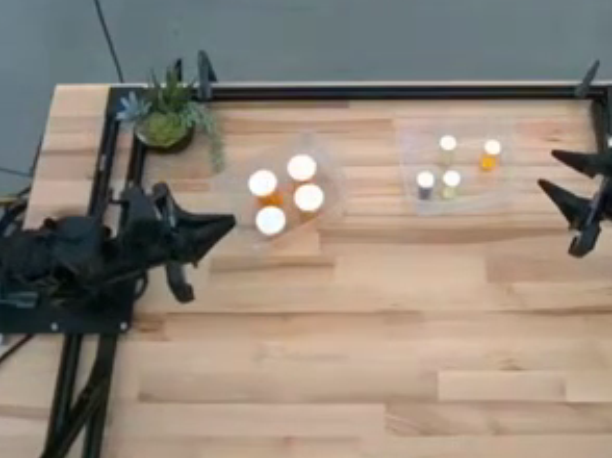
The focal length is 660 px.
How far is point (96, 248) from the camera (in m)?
0.80
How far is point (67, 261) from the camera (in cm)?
78.0
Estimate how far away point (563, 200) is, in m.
0.89
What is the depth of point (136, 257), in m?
0.86
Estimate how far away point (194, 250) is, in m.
0.89
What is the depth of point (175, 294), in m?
0.83
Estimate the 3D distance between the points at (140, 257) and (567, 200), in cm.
56.3
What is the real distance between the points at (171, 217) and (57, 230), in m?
0.16
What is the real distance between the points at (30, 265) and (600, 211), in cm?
74.5
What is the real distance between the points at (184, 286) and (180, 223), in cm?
10.9
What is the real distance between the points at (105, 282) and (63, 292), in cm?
8.1
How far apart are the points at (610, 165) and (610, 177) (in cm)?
1.8
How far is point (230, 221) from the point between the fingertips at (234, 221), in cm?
0.9
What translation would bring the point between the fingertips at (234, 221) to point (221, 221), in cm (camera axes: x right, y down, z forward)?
-1.7, 0.0, -0.1
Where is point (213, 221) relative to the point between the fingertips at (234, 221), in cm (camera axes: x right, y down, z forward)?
-2.7, 0.0, -0.4
